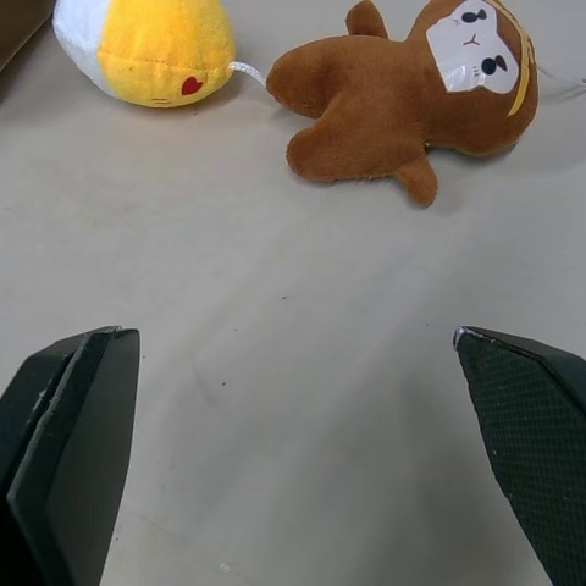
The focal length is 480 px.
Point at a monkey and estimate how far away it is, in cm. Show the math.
Position in the image: (410, 92)
Opposite edges: (280, 103), (537, 103)
Apparent size = 537 − 280 = 257 px
Real size ≈ 10.6 cm
Depth = focal length × real size ÷ apparent size = 480 × 10.6 ÷ 257 = 19.8 cm
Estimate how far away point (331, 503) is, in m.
0.132
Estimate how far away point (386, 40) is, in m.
0.190
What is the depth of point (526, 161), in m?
0.194
